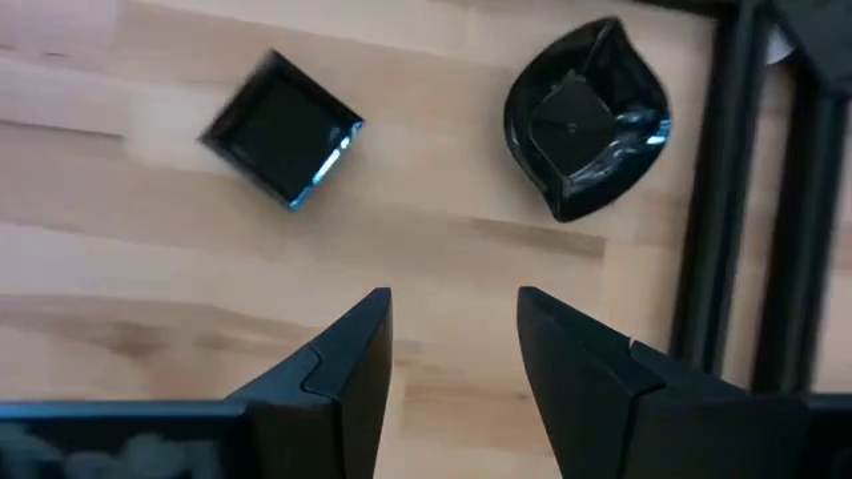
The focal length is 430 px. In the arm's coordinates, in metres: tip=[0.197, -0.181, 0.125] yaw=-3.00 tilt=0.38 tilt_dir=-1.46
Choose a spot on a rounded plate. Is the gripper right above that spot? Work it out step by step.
Rounded plate: pixel (587, 113)
Where the gripper would land: (439, 273)
Error right in the picture ~ 0.078 m
Error up in the picture ~ 0.087 m
Picture right, in the arm's axes = (cos(yaw), sin(yaw)) = (cos(-3.00), sin(-3.00)) = (-0.990, -0.141)
Picture up, in the arm's axes = (-sin(yaw), cos(yaw)) = (0.141, -0.990)
Move = error right * picture right + error up * picture up = 0.078 * (-0.990, -0.141) + 0.087 * (0.141, -0.990) = (-0.065, -0.097) m
Goal = tip + move = (0.197, -0.181) + (-0.065, -0.097) = (0.132, -0.278) m
Distance to move = sqrt((-0.065)**2 + (-0.097)**2) = 0.117 m
Lined up (within 0.02 m)? 0.117 >= 0.02, so no
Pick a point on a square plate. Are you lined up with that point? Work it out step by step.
Square plate: pixel (284, 129)
Where the gripper would land: (439, 273)
Error right in the picture ~ -0.085 m
Error up in the picture ~ 0.078 m
Picture right, in the arm's axes = (cos(yaw), sin(yaw)) = (cos(-3.00), sin(-3.00)) = (-0.990, -0.141)
Picture up, in the arm's axes = (-sin(yaw), cos(yaw)) = (0.141, -0.990)
Move = error right * picture right + error up * picture up = -0.085 * (-0.990, -0.141) + 0.078 * (0.141, -0.990) = (0.095, -0.065) m
Goal = tip + move = (0.197, -0.181) + (0.095, -0.065) = (0.292, -0.246) m
Distance to move = sqrt(0.095**2 + (-0.065)**2) = 0.115 m
Lined up (within 0.02 m)? 0.115 >= 0.02, so no
